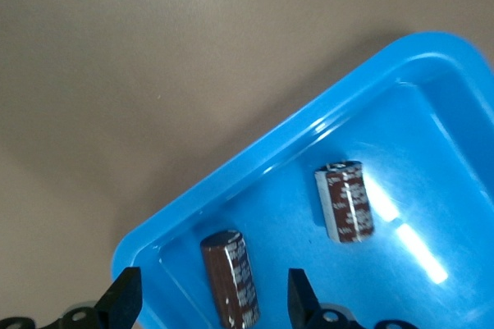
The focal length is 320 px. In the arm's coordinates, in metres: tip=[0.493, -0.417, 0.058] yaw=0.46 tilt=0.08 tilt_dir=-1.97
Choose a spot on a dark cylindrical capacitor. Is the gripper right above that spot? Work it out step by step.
Dark cylindrical capacitor: pixel (225, 253)
Spot straight below the gripper: (221, 259)
Error right in the image: about 0.002 m
Error up in the image: about 0.004 m
Image right, in the arm's axes = (cos(yaw), sin(yaw)) = (cos(0.46), sin(0.46)) = (0.896, 0.444)
Image up, in the arm's axes = (-sin(yaw), cos(yaw)) = (-0.444, 0.896)
Move = error right * image right + error up * image up = 0.002 * (0.896, 0.444) + 0.004 * (-0.444, 0.896) = (0.000, 0.004) m
Goal = tip + move = (0.493, -0.417) + (0.000, 0.004) = (0.493, -0.413) m
Length of the move = sqrt(0.000^2 + 0.004^2) = 0.004 m
Lined up (within 0.02 m)? 0.004 < 0.02, so yes
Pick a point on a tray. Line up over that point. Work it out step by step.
Tray: pixel (410, 114)
Spot straight below the gripper: (221, 259)
Error right in the image: about 0.125 m
Error up in the image: about 0.090 m
Image right, in the arm's axes = (cos(yaw), sin(yaw)) = (cos(0.46), sin(0.46)) = (0.896, 0.444)
Image up, in the arm's axes = (-sin(yaw), cos(yaw)) = (-0.444, 0.896)
Move = error right * image right + error up * image up = 0.125 * (0.896, 0.444) + 0.090 * (-0.444, 0.896) = (0.072, 0.136) m
Goal = tip + move = (0.493, -0.417) + (0.072, 0.136) = (0.565, -0.281) m
Length of the move = sqrt(0.072^2 + 0.136^2) = 0.154 m
Already lined up (within 0.02 m)? 0.154 >= 0.02, so no
